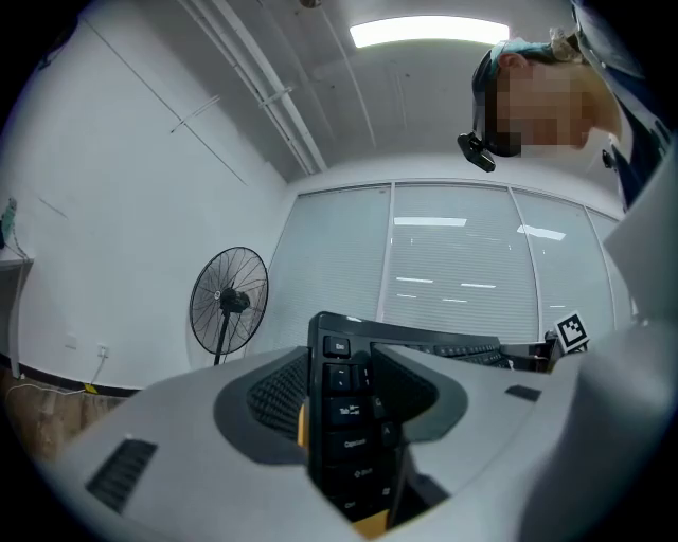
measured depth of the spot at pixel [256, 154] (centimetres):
129
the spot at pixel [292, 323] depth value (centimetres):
111
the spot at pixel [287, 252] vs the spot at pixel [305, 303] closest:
spot at pixel [305, 303]
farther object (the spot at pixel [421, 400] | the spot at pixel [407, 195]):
spot at pixel [407, 195]
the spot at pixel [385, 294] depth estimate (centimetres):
93
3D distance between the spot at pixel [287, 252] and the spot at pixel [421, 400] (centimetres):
136
